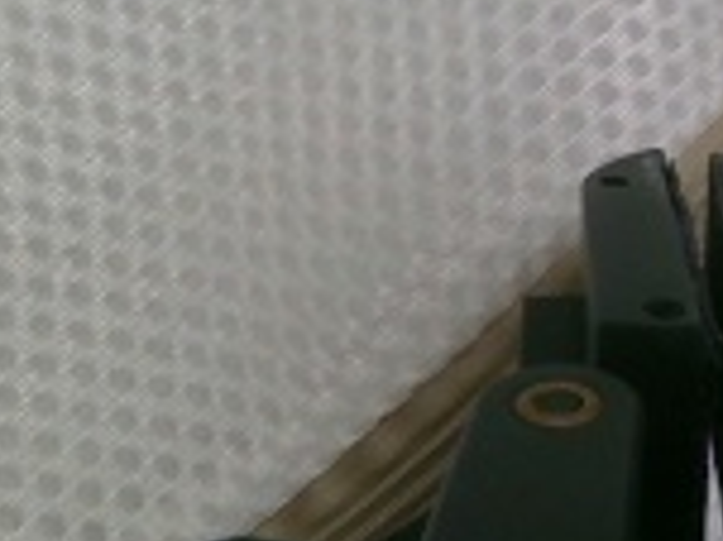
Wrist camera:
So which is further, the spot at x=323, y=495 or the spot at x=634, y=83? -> spot at x=634, y=83
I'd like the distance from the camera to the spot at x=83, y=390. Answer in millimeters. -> 117
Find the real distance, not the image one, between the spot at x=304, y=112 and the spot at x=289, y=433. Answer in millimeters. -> 40
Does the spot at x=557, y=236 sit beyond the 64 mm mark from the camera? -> yep
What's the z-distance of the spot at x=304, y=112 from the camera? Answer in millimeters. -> 136
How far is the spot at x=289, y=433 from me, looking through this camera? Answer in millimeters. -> 125
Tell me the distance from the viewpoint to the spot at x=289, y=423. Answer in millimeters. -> 126
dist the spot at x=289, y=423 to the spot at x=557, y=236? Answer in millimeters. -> 42
